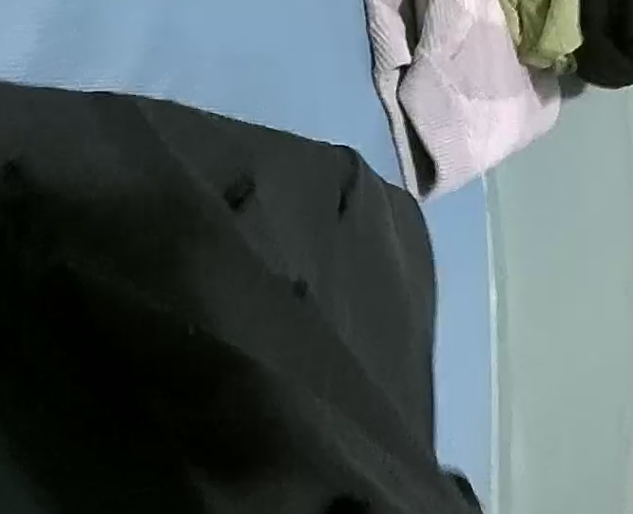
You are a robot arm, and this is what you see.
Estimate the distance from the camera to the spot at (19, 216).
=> 4.9 inches
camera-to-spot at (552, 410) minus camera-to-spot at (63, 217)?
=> 19.5 inches
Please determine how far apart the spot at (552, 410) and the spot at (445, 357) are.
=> 10.2 inches
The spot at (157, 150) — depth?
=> 6.2 inches
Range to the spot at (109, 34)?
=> 6.6 inches
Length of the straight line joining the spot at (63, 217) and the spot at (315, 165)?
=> 4.9 inches
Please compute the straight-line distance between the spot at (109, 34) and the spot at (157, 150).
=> 1.9 inches
